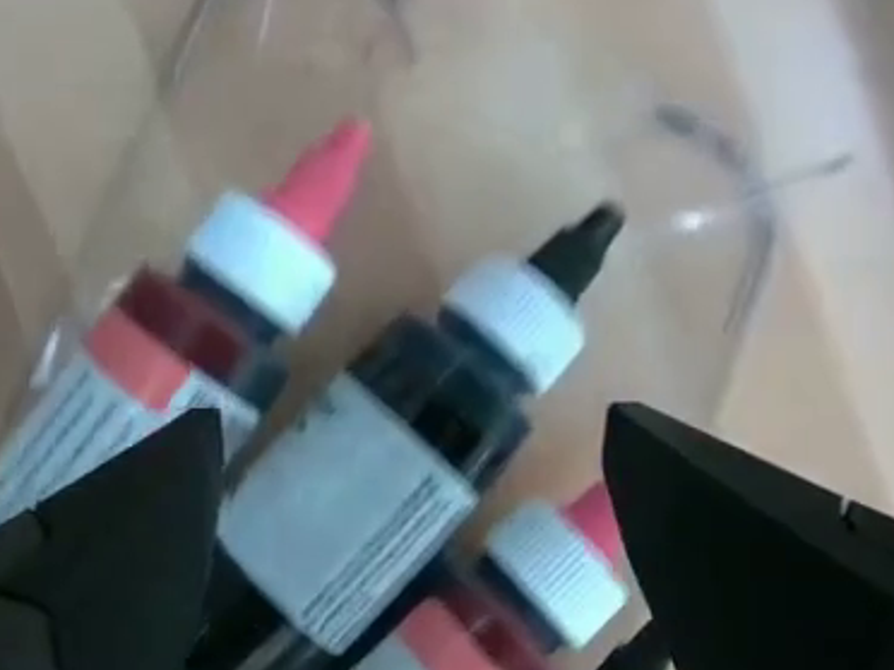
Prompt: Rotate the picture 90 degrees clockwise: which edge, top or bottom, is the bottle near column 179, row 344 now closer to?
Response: Top

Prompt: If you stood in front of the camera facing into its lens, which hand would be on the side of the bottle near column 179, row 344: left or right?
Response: Right

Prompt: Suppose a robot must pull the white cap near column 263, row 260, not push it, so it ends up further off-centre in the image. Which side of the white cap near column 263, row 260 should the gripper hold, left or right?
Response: Left

